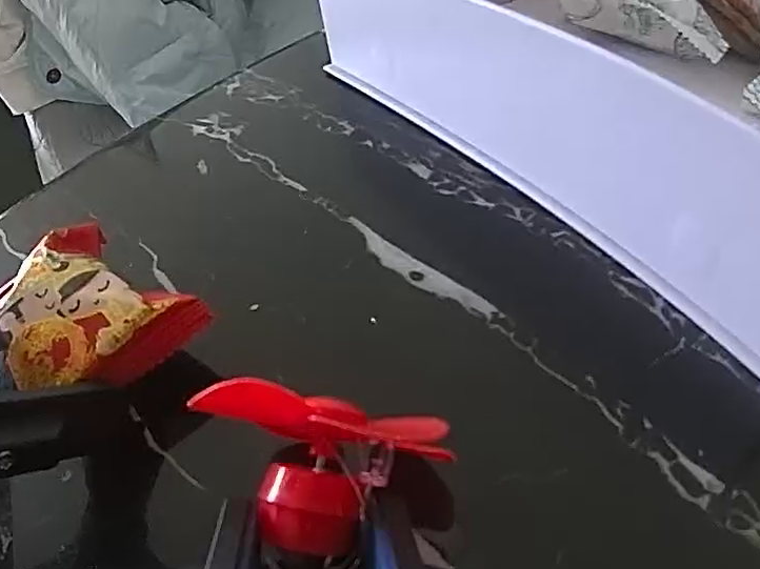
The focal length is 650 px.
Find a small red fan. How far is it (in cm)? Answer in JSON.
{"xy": [306, 502], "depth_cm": 11.5}
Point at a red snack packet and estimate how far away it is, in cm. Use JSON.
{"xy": [66, 321], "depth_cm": 15.5}
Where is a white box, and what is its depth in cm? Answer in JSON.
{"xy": [751, 211], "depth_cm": 11.6}
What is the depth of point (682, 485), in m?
0.125
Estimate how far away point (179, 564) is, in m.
0.138
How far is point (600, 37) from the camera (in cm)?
24.5
